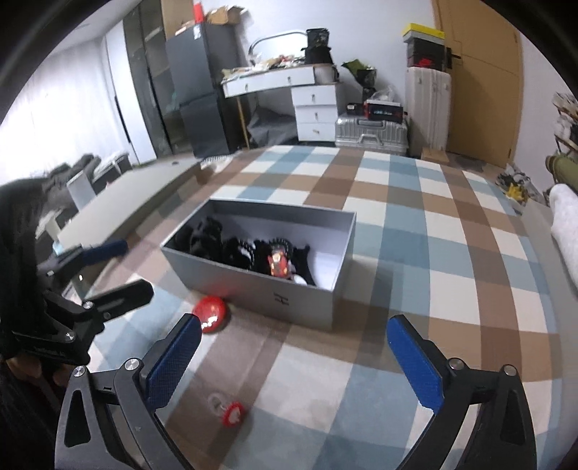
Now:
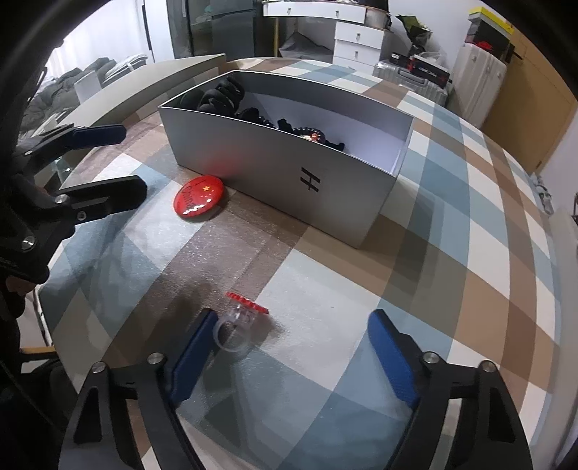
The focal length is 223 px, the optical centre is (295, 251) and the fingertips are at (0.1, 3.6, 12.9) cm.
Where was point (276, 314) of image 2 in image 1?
[280, 390]
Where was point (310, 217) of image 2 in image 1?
[291, 319]
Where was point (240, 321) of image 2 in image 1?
[254, 402]
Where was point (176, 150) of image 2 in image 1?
[181, 276]
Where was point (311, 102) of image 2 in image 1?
[276, 218]
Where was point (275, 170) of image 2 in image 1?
[257, 294]
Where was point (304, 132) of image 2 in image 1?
[276, 244]
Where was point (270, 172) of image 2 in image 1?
[254, 295]
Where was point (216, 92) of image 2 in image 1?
[201, 233]
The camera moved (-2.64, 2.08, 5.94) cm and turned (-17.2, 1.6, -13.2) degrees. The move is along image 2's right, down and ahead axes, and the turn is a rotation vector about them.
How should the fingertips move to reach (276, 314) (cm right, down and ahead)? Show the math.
Match in image 1: (280, 390)
Lens distortion: too large to triangulate
Estimated depth ≈ 12.3 cm
Right of the camera = (x − centre x) × depth ÷ focal length = (276 − 295) × 12.3 ÷ 223 = -1.0 cm
Down from the camera = (y − centre y) × depth ÷ focal length = (314 − 251) × 12.3 ÷ 223 = 3.5 cm
From the fingertips = (right, down, depth) − fingertips = (-1.0, 3.5, 12.3) − (0.1, 3.6, 12.9) = (-1.1, -0.1, -0.6) cm
Between the fingers? yes
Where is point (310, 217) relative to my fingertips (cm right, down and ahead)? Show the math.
Match in image 1: (291, 319)
Lens distortion: small
Without the rotation = (291, 319) rotated by (17.2, -1.6, 13.2) degrees = (278, 247)
Shift in x = 278 − 310 = -32 px
Pixels from centre = 278 − 295 = -17 px
Depth = (focal length × move right − pixels from centre × move ahead) ÷ shift = (223 × (-2.64) − (-17) × 5.94) ÷ (-32) = (-588.72 − (-100.98)) ÷ (-32) = -487.74 ÷ (-32) = 15.2 cm
Right of the camera = (x − centre x) × depth ÷ focal length = (310 − 295) × 15.2 ÷ 223 = 1.0 cm
Down from the camera = (y − centre y) × depth ÷ focal length = (217 − 251) × 15.2 ÷ 223 = -2.3 cm
From the fingertips = (right, down, depth) − fingertips = (1.0, -2.3, 15.2) − (0.1, 3.6, 12.9) = (0.9, -5.9, 2.3) cm
Between the fingers? no
